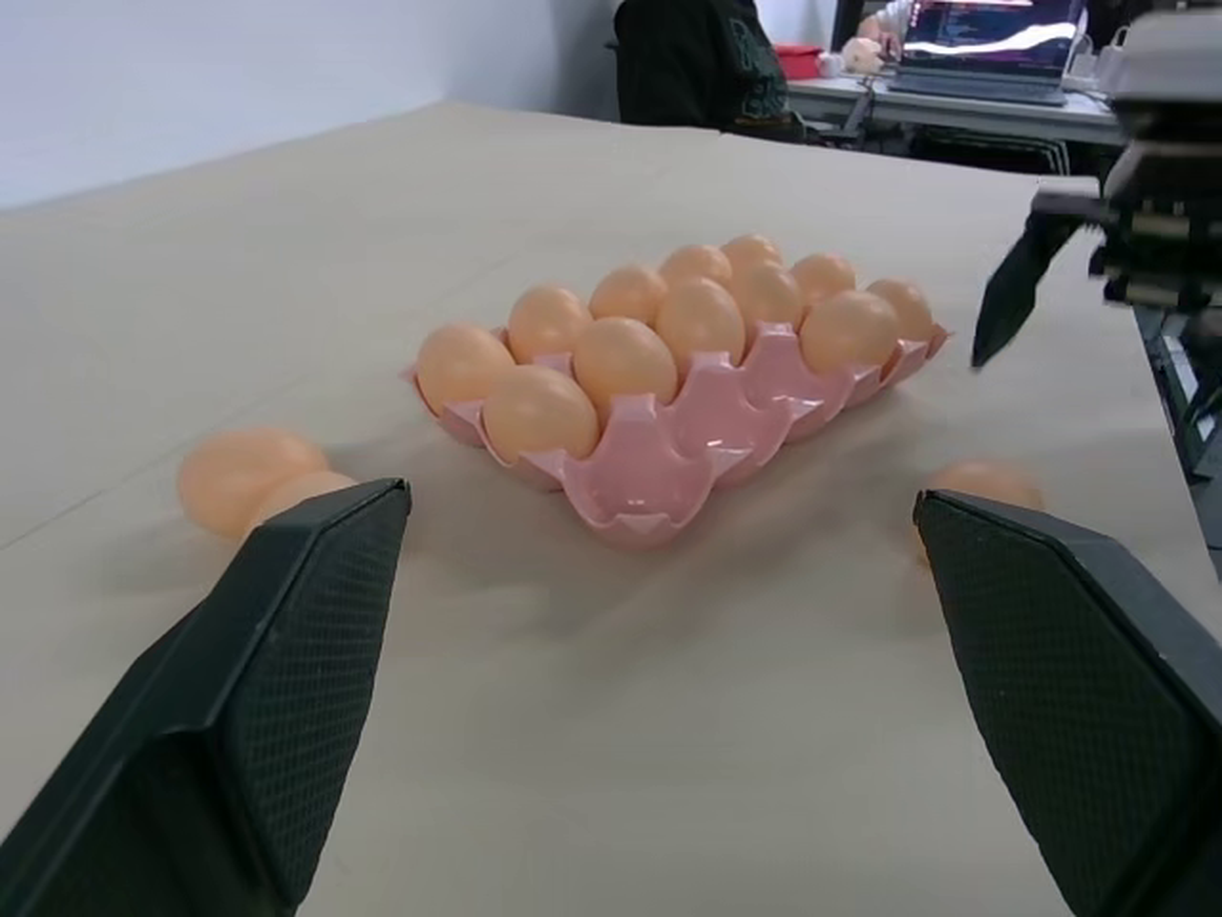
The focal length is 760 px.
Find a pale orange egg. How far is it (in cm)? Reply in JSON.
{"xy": [537, 411], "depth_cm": 25.4}
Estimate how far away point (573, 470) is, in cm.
24.7
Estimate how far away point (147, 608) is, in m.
0.233
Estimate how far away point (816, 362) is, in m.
0.308
